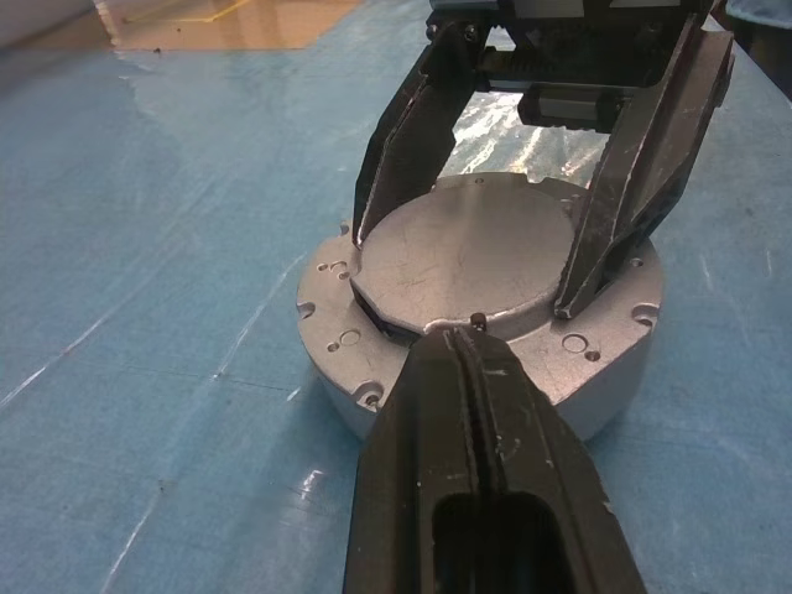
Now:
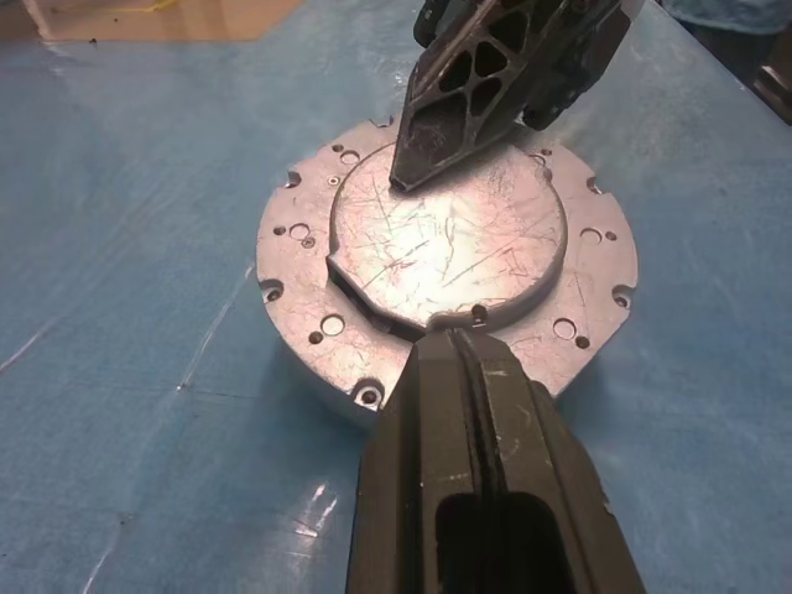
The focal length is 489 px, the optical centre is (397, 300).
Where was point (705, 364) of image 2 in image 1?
[707, 382]
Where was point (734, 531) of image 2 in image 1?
[713, 541]
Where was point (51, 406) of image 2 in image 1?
[107, 385]
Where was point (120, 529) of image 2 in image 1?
[160, 494]
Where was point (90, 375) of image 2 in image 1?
[141, 360]
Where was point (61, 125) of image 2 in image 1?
[126, 130]
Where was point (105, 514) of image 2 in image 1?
[148, 480]
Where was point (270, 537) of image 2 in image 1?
[285, 512]
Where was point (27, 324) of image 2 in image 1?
[90, 312]
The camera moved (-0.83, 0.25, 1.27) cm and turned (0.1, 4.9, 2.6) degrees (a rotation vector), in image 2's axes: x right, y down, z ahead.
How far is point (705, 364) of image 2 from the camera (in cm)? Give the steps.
Same point in image 1: (707, 382)
Lens distortion: small
Without the rotation = (707, 382) rotated by (-0.1, -4.9, -2.6) degrees = (655, 366)
Disparity in x = 655 - 705 = -50 px
Pixels from centre = 655 - 397 = 258 px
Depth = (focal length * move right - pixels from centre * move ahead) / disparity = (489 * (-0.83) - 258 * 1.27) / (-50) = (-405.87 - 327.66) / (-50) = -733.53 / (-50) = 14.7 cm
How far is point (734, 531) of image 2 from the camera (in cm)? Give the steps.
Same point in image 1: (713, 541)
Lens distortion: small
Without the rotation = (713, 541) rotated by (-0.1, -4.9, -2.6) degrees = (667, 517)
Disparity in x = 667 - 734 = -67 px
Pixels from centre = 667 - 397 = 270 px
Depth = (focal length * move right - pixels from centre * move ahead) / disparity = (489 * (-0.83) - 270 * 1.27) / (-67) = (-405.87 - 342.9) / (-67) = -748.77 / (-67) = 11.2 cm
